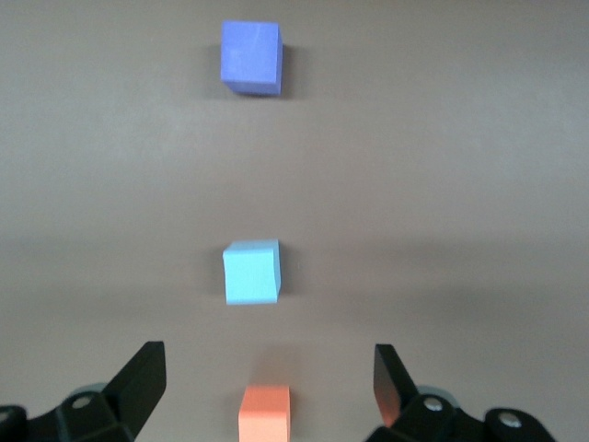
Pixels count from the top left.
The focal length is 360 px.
The spot at <539, 425> or the spot at <418, 264>: which one is farther away from the camera? Tell me briefly.
The spot at <418, 264> is more distant.
Let me know the depth of the spot at <197, 417>. Tell me briefly.
About 49.7 cm.
What's the 3D distance the spot at <517, 37> to the spot at <570, 105>? Tell me briefly.
Around 10.3 cm, point to point.
In this picture, how far from the camera is the spot at <114, 228>? Tell me briefly.
Looks like 46.3 cm.
is the spot at <570, 105> closer than 70 cm to the camera
Write 1 for yes and 0 for no.
1
Using depth, how far is the spot at <539, 425> from the spot at <197, 417>? Tell me briefly.
The distance is about 50.1 cm.
